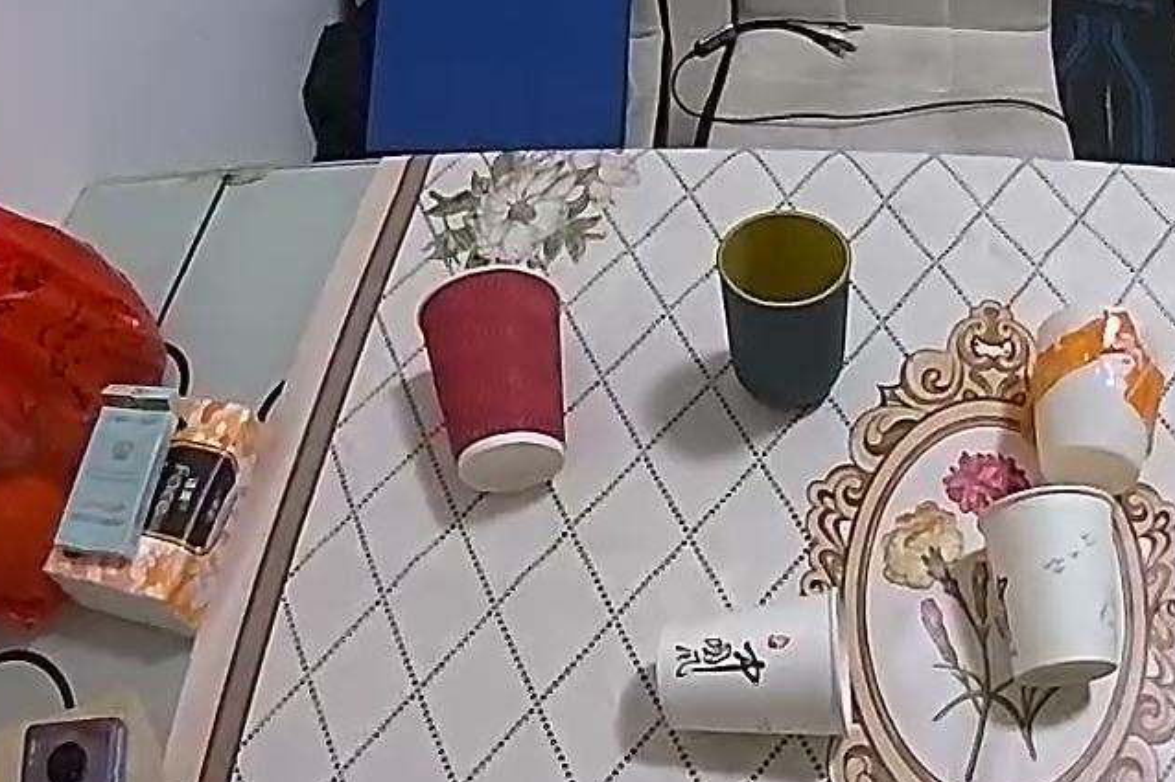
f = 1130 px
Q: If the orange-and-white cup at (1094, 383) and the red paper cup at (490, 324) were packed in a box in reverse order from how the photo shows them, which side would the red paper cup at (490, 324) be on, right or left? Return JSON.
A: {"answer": "right"}
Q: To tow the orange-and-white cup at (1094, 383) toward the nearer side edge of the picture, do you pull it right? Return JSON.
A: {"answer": "yes"}
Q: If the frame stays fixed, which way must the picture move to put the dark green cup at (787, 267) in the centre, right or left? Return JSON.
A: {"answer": "left"}
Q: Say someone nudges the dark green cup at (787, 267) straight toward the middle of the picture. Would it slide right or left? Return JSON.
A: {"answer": "left"}
